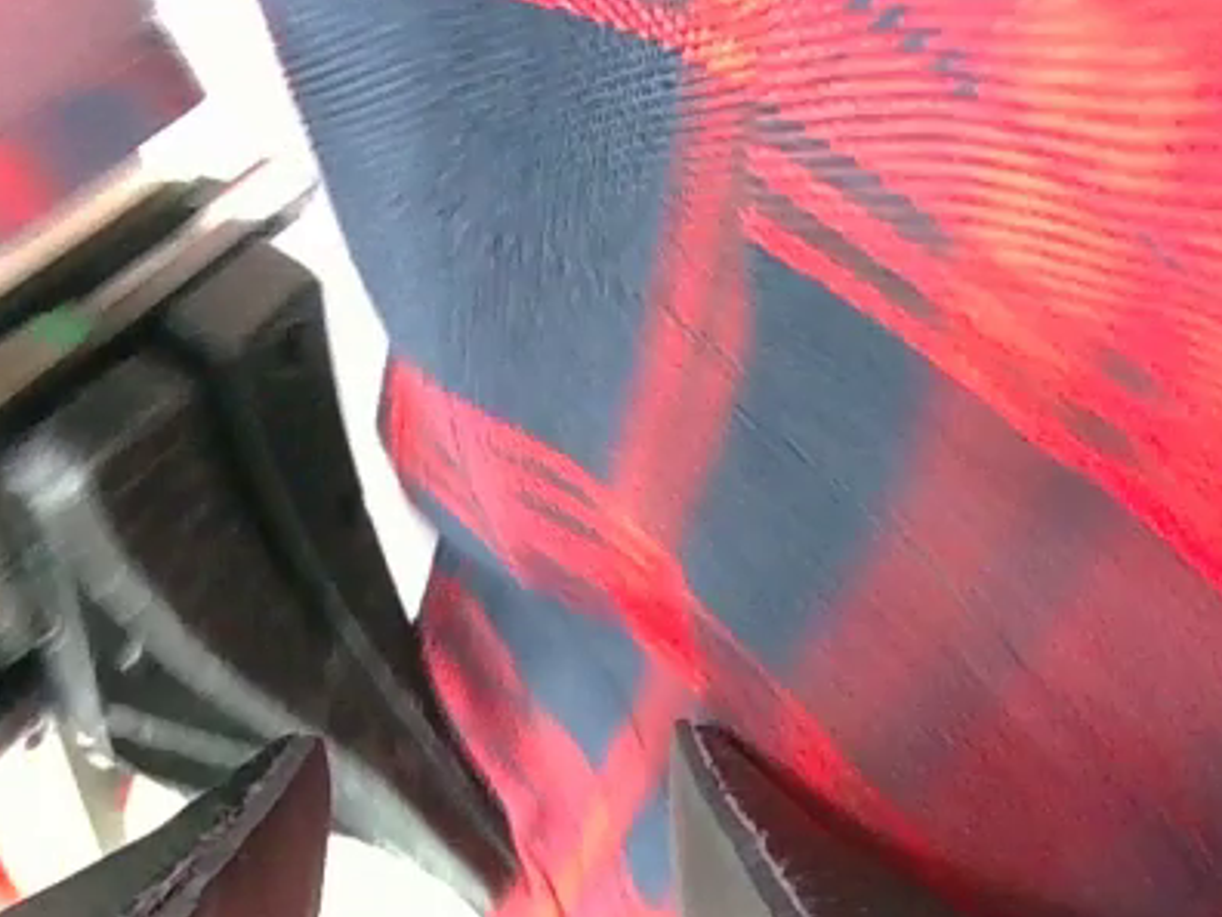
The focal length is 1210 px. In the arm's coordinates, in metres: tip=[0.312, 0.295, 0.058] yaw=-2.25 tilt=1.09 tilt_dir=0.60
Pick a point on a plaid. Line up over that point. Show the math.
Plaid: at (948, 279)
Spot straight below the gripper: (633, 700)
Error right in the picture ~ 0.044 m
Error up in the picture ~ 0.071 m
Picture right, in the arm's axes = (cos(yaw), sin(yaw)) = (cos(-2.25), sin(-2.25)) = (-0.628, -0.778)
Picture up, in the arm's axes = (-sin(yaw), cos(yaw)) = (0.778, -0.628)
Move = error right * picture right + error up * picture up = 0.044 * (-0.628, -0.778) + 0.071 * (0.778, -0.628) = (0.028, -0.079) m
New position = tip + move = (0.312, 0.295) + (0.028, -0.079) = (0.340, 0.216) m
Length of the move = sqrt(0.028**2 + (-0.079)**2) = 0.084 m
Lined up to begin with (within 0.02 m)? 0.084 >= 0.02, so no
